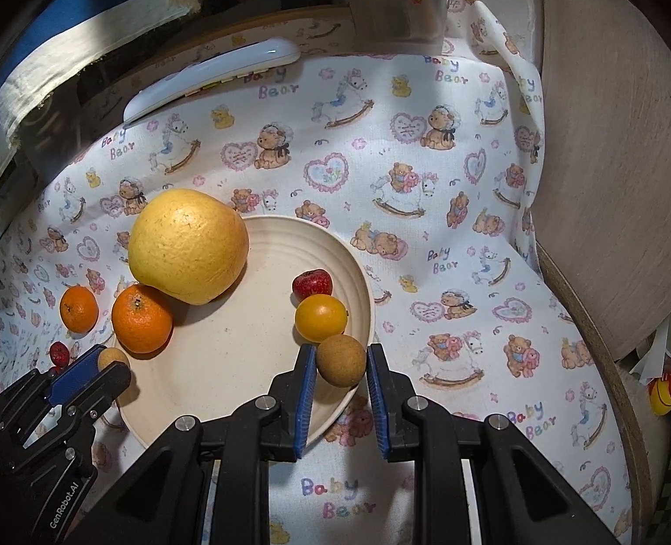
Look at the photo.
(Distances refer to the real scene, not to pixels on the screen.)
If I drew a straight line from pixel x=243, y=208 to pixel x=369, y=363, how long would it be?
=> 6.8 inches
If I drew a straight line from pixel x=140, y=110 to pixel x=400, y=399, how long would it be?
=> 9.2 inches
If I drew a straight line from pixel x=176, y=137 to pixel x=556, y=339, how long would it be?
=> 12.7 inches
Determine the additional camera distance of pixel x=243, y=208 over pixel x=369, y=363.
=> 4.4 inches
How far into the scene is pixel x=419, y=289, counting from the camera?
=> 8.9 inches
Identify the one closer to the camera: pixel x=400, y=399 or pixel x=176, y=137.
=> pixel x=400, y=399
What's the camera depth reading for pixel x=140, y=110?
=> 5.1 inches
